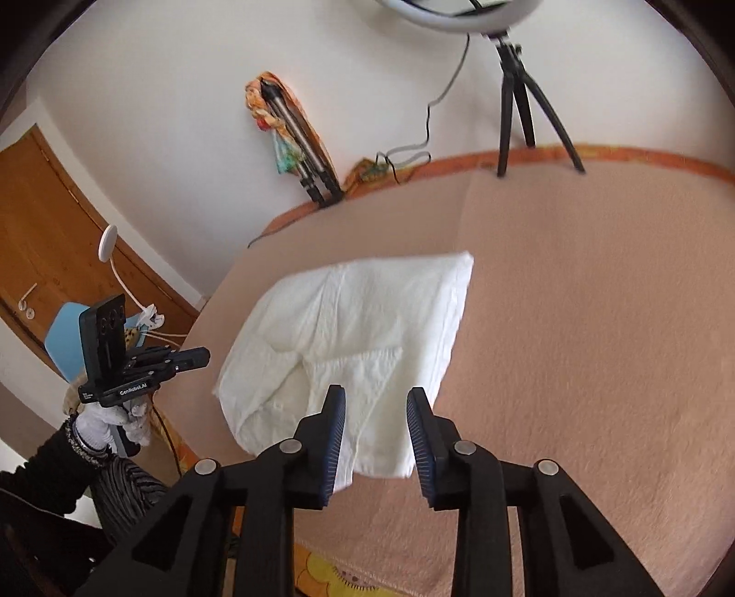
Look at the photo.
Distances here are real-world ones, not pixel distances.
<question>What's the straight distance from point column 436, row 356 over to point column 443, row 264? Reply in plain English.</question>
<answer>The direct distance between point column 436, row 356 and point column 443, row 264 works out to 8.9 cm.</answer>
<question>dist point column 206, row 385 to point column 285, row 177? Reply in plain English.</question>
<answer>Taking depth into account, point column 206, row 385 and point column 285, row 177 are 52.2 cm apart.</answer>
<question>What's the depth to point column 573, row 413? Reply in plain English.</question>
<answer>Measured from the camera, point column 573, row 413 is 15.1 cm away.</answer>
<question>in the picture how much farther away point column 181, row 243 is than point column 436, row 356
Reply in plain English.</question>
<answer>The range offset of point column 181, row 243 beyond point column 436, row 356 is 87.3 cm.</answer>
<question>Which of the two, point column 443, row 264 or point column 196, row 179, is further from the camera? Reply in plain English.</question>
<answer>For point column 443, row 264 versus point column 196, row 179, the deeper object is point column 196, row 179.</answer>
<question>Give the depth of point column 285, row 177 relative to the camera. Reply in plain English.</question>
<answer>Looking through the camera, point column 285, row 177 is about 62.7 cm away.</answer>
